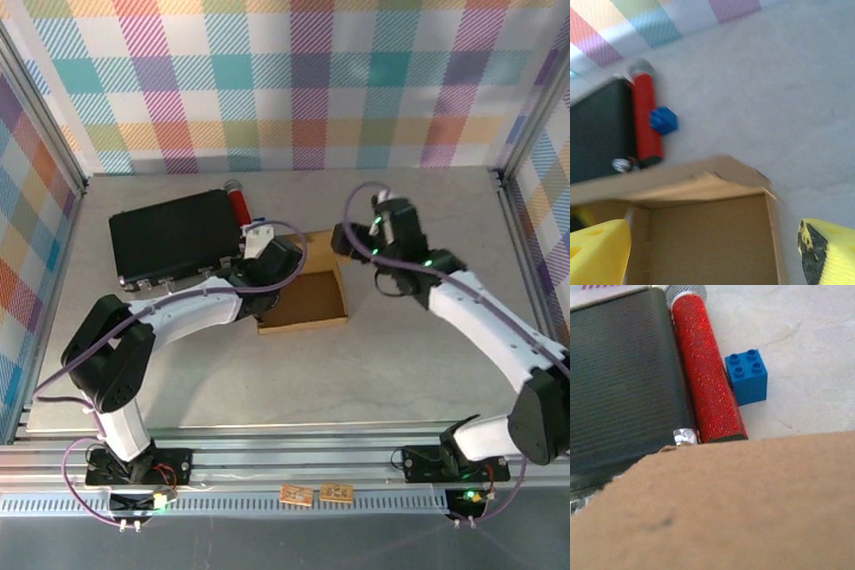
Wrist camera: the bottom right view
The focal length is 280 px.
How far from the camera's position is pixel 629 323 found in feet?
0.840

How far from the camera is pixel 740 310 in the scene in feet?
1.142

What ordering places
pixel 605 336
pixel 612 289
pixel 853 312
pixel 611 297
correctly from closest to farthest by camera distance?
pixel 605 336, pixel 611 297, pixel 853 312, pixel 612 289

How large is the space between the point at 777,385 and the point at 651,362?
12.7 centimetres

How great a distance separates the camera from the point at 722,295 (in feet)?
1.210

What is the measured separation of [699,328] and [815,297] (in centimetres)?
16.1

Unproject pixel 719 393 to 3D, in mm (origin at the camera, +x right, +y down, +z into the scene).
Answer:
(6, -29, 236)

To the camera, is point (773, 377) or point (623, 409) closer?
point (623, 409)

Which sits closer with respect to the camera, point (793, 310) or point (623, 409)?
point (623, 409)

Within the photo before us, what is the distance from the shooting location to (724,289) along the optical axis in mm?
375

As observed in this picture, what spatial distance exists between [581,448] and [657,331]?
12.2 cm

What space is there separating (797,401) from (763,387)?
0.123 ft

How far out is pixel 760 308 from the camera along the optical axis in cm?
34.4

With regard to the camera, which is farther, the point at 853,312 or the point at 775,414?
the point at 853,312

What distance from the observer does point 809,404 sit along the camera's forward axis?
0.863ft

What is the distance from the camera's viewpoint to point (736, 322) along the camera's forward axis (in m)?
0.337

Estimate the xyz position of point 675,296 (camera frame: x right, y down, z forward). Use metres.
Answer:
(-0.042, -0.146, 0.309)

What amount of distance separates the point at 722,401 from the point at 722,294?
0.208 m

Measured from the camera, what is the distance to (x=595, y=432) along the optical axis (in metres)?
0.196

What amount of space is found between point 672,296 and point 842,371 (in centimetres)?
19.7

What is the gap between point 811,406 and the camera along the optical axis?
0.262 metres

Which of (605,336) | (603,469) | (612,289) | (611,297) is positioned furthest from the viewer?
(612,289)

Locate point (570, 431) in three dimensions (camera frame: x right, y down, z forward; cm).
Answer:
(-10.5, 0.3, 20.0)
